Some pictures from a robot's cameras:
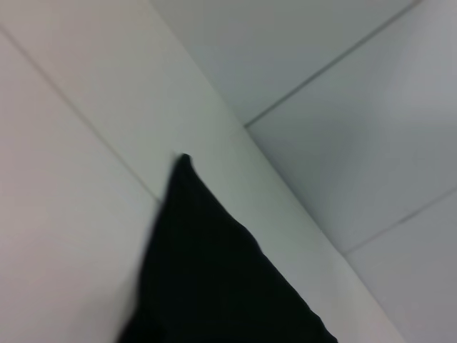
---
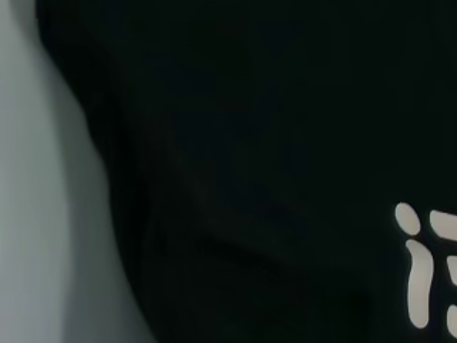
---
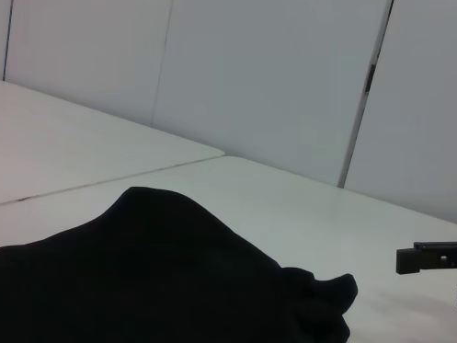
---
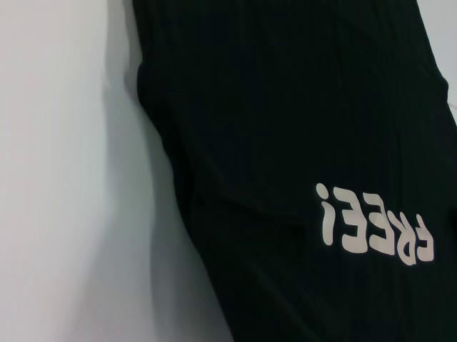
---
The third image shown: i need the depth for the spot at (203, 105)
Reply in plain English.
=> About 0.988 m from the camera.
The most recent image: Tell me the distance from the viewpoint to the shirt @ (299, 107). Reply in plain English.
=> About 0.359 m.
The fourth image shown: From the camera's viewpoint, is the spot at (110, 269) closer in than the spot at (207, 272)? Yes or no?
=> yes
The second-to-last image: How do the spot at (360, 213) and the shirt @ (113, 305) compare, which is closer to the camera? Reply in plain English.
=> I'd say the shirt @ (113, 305).
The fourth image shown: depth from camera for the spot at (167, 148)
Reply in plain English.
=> Roughly 0.253 m from the viewpoint.
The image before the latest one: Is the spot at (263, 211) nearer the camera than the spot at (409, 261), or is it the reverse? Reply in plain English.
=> The spot at (409, 261) is nearer.
